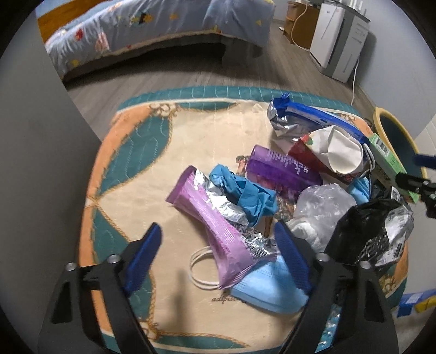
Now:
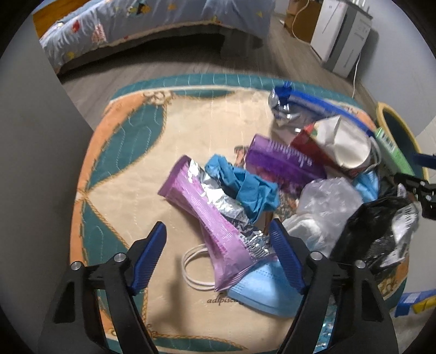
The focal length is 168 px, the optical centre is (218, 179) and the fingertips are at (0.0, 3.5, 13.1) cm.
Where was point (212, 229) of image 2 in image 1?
[216, 231]
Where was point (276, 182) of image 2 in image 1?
[275, 189]
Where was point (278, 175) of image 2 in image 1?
[277, 182]
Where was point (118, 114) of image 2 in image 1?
[125, 125]
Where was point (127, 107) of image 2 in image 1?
[134, 119]
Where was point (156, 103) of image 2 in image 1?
[161, 114]
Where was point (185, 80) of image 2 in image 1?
[188, 92]
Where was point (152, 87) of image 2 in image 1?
[158, 99]
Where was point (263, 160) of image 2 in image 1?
[263, 168]
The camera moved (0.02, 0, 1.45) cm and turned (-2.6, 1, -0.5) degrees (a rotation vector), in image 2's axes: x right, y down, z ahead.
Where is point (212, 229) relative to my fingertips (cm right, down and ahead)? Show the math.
Match in image 1: (216, 231)
Lens distortion: small
Without the rotation = (216, 231) rotated by (2.6, -1, 0.5) degrees = (213, 223)
Shift in y = 223 − 229 = -6 px, too small to triangulate
Depth ≈ 11.2 cm
Right of the camera = (x − centre x) × depth / focal length = (212 − 218) × 11.2 / 168 = -0.4 cm
Down from the camera = (y − centre y) × depth / focal length = (229 − 179) × 11.2 / 168 = 3.3 cm
Offset = (right, down, depth) − fingertips = (-0.4, 3.3, 11.2) − (0.0, 3.5, 13.1) = (-0.4, -0.2, -1.9) cm
If I closed now, would that point be between the fingertips? yes
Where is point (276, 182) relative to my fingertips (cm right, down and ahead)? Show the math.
Match in image 1: (275, 189)
Lens distortion: small
Without the rotation = (275, 189) rotated by (2.6, -1, 0.5) degrees = (272, 182)
Shift in x = 272 − 276 = -4 px, too small to triangulate
Depth ≈ 17.4 cm
Right of the camera ≈ 6.3 cm
Down from the camera ≈ 0.3 cm
Offset = (right, down, depth) − fingertips = (6.3, 0.3, 17.4) − (0.0, 3.5, 13.1) = (6.3, -3.2, 4.3) cm
If I closed now, would that point be between the fingertips? no
